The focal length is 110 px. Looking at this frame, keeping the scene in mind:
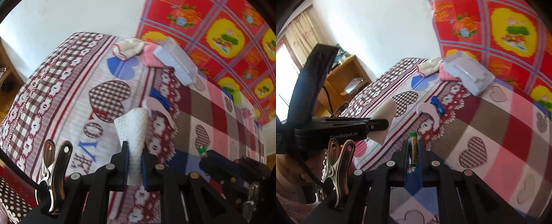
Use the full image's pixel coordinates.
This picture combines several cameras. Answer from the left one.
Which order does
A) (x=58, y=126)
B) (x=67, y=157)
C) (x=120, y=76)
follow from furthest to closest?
1. (x=120, y=76)
2. (x=58, y=126)
3. (x=67, y=157)

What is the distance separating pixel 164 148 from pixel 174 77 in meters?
0.169

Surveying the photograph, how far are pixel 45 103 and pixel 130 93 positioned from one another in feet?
0.525

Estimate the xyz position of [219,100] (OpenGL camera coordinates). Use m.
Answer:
(0.247, 0.038, -0.280)

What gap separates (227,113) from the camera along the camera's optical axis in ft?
0.885

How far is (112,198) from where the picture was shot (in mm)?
125

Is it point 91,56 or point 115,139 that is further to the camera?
point 91,56

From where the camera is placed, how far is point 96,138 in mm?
158

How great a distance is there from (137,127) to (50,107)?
0.160 m

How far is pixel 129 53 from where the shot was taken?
0.740ft

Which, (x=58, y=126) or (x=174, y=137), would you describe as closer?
(x=58, y=126)

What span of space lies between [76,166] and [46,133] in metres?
0.073

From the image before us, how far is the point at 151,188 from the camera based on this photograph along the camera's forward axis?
66mm

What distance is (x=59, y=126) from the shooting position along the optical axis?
147 mm

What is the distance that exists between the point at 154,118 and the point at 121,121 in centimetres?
8.4

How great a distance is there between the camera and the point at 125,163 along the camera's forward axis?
0.276 ft

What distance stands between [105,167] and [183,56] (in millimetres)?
264

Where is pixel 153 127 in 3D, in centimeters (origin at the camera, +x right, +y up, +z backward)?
(2.6, -2.7, -18.8)

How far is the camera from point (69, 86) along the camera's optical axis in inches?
7.04

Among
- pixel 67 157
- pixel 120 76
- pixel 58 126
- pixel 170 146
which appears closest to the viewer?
pixel 67 157

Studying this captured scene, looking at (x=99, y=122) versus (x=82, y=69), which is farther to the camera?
(x=82, y=69)

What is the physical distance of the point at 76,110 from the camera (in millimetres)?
166

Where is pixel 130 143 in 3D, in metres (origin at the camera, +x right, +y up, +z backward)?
(-0.007, -0.031, -0.108)
